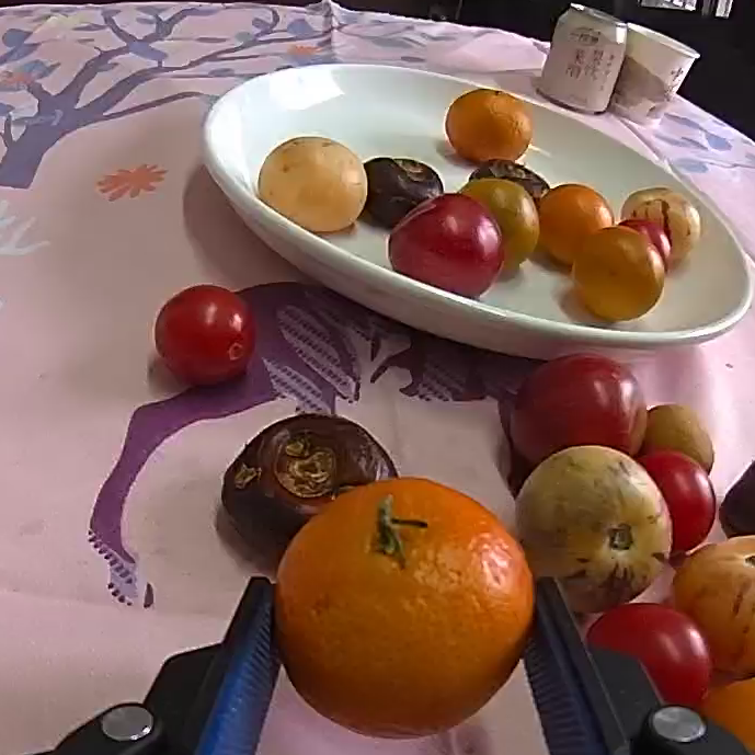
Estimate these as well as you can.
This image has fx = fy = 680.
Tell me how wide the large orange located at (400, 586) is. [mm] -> The estimated width of the large orange located at (400, 586) is 42 mm.
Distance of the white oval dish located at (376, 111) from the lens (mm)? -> From the lens, the white oval dish located at (376, 111) is about 350 mm away.
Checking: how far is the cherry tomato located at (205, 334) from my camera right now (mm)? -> From the lens, the cherry tomato located at (205, 334) is about 185 mm away.
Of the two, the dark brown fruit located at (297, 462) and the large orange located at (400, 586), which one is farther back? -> Between the dark brown fruit located at (297, 462) and the large orange located at (400, 586), the object deeper in the scene is the dark brown fruit.
